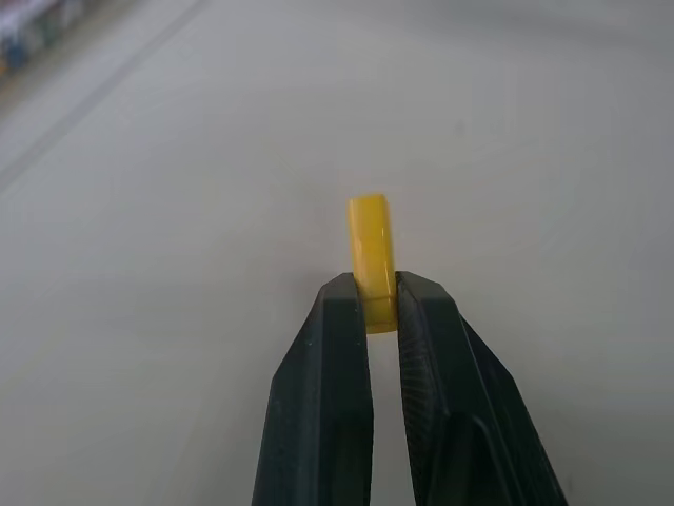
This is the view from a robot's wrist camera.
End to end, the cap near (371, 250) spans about 3.1 cm.
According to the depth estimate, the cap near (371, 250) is 9.4 cm from the camera.
